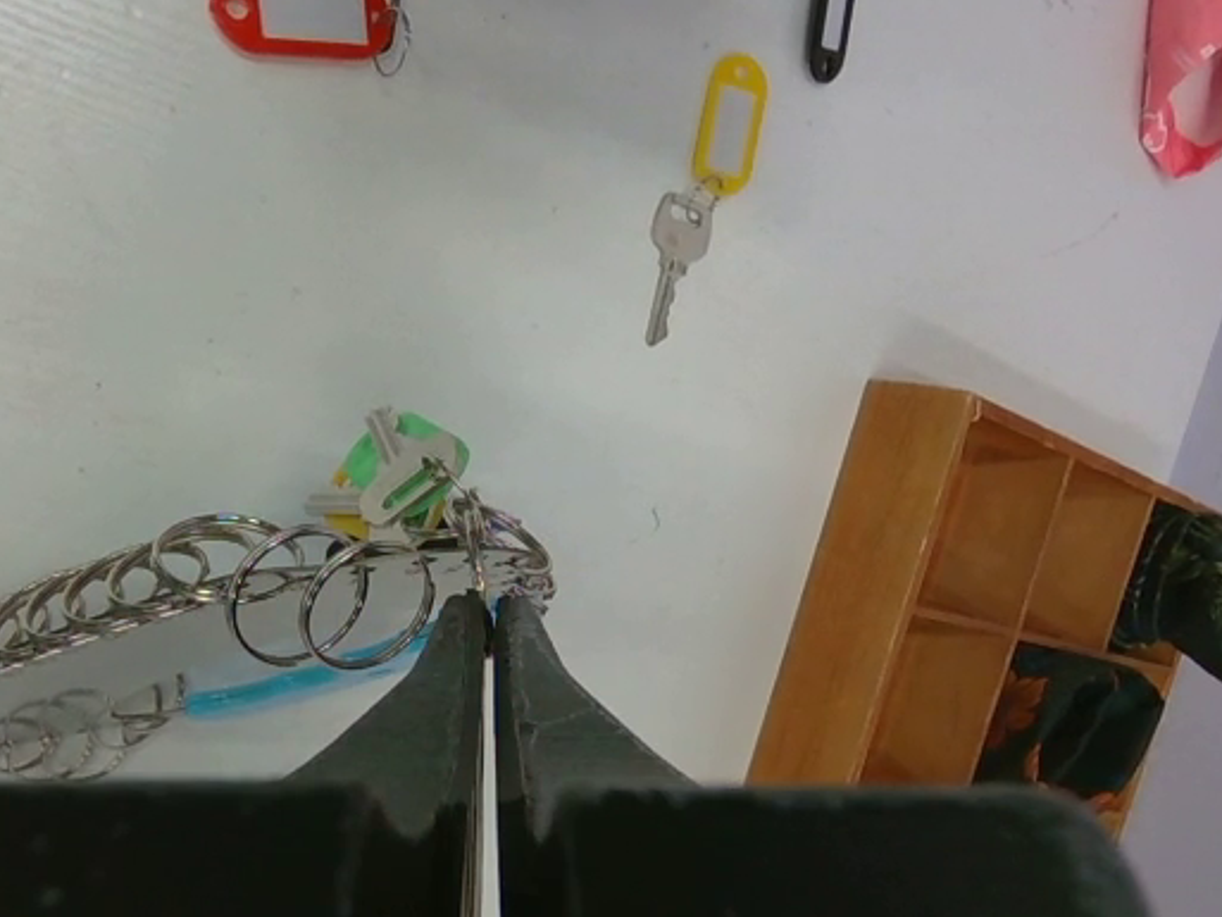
Input: If you packed items into a bag while scanning the picture left to right, would the yellow-tagged key @ 734,89 go in after the red tag @ 275,10? Format: JSON
Output: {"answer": "yes"}
Input: Measuring sideways from the red tag @ 275,10, which edge of the frame, right or left, could a ruler reach only in the longest distance? Format: JSON
Output: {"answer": "right"}
